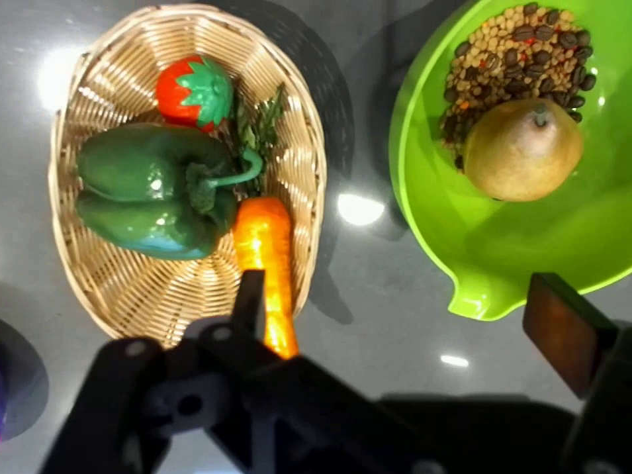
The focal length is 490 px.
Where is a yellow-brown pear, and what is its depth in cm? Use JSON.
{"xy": [523, 155], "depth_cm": 26.6}
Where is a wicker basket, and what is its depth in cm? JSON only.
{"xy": [59, 173], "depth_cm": 27.4}
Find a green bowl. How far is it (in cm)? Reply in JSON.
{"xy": [627, 215], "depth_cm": 31.3}
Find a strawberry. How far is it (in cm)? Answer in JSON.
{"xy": [183, 93], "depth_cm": 27.2}
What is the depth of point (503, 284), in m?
0.316
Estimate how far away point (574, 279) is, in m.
0.306
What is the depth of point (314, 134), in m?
0.281
